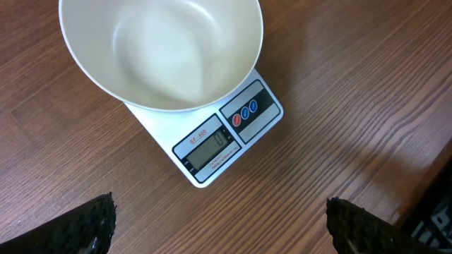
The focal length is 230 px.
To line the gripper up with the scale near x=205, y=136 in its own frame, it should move 2.5cm left and 5.6cm down.
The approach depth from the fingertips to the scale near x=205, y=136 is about 16.8cm.
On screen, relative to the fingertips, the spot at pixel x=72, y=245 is lower.
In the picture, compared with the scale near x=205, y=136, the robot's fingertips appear lower.
